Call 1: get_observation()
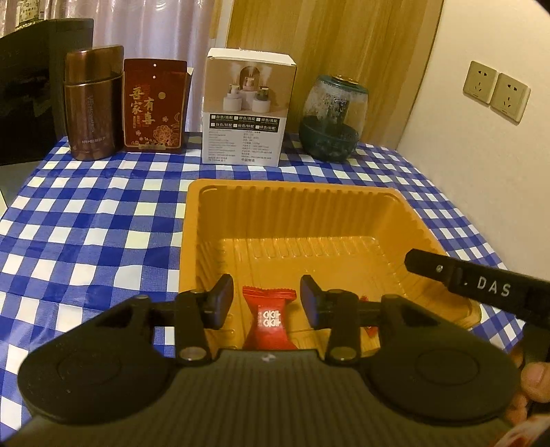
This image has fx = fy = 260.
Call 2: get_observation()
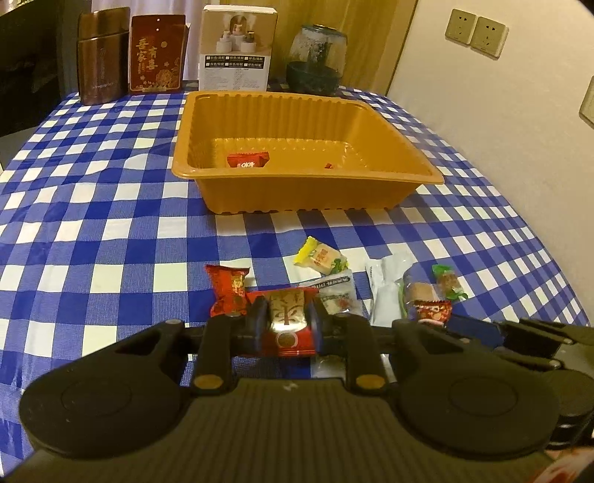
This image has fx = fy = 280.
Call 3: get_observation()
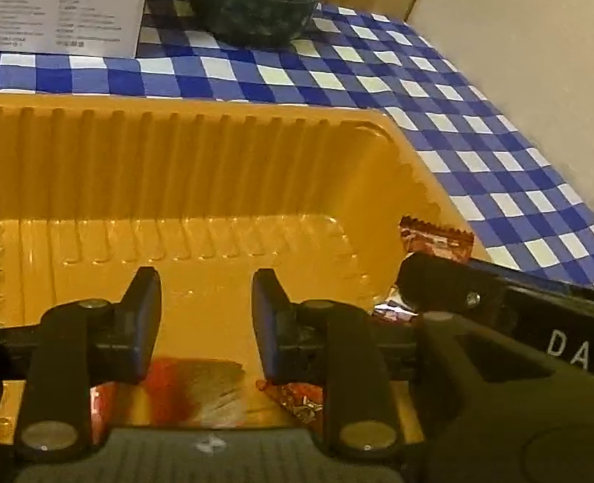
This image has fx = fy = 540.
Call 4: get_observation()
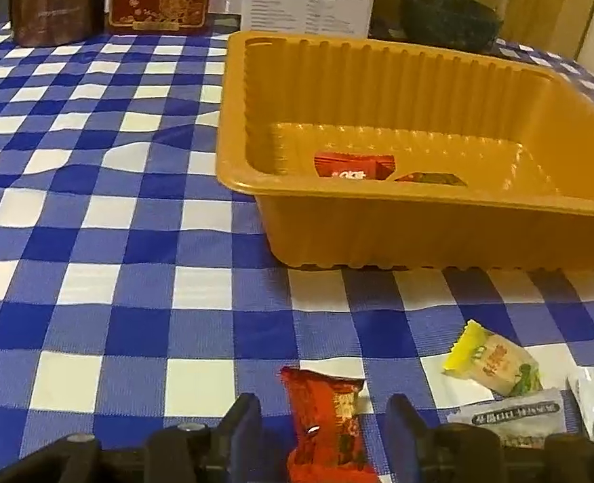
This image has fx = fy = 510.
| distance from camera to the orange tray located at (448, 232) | 23.5 centimeters |
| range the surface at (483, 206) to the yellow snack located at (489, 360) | 6.9 centimeters |
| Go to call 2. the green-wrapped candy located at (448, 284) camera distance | 23.4 centimeters |
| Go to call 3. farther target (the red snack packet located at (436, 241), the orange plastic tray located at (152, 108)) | the orange plastic tray |
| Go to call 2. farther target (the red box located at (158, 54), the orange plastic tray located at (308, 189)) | the red box |
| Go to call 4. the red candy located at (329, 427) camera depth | 16.9 centimeters |
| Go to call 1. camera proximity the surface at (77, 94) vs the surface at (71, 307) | the surface at (71, 307) |
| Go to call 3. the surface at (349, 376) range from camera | 8.1 centimeters |
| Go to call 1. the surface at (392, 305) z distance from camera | 8.5 centimeters |
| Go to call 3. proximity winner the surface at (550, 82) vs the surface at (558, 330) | the surface at (558, 330) |
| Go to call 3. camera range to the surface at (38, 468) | 5.5 centimeters |
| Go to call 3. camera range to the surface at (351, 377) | 8.1 centimeters |
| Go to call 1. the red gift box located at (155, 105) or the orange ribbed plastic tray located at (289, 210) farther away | the red gift box |
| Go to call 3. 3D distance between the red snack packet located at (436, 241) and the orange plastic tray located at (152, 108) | 15.9 centimeters |
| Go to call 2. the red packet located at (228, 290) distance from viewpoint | 18.7 centimeters |
